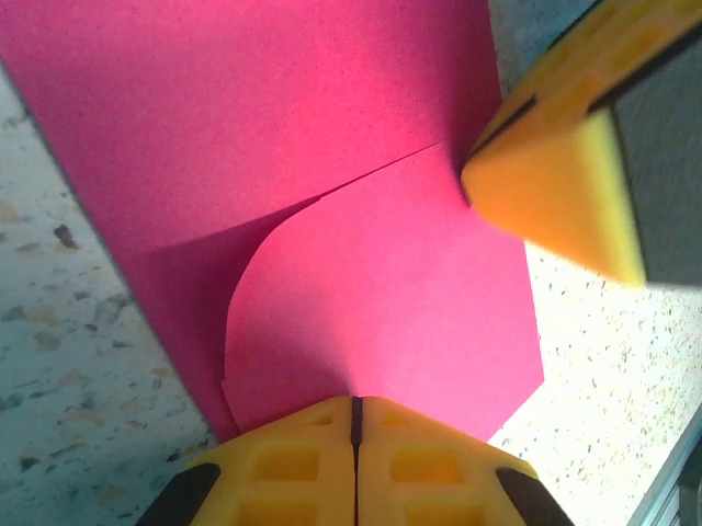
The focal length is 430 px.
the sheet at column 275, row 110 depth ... 7 cm
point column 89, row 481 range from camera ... 7 cm
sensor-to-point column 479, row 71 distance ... 10 cm
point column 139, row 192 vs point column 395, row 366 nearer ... Point column 139, row 192
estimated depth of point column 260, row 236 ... 8 cm
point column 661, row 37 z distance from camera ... 6 cm
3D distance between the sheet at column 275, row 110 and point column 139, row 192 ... 3 cm
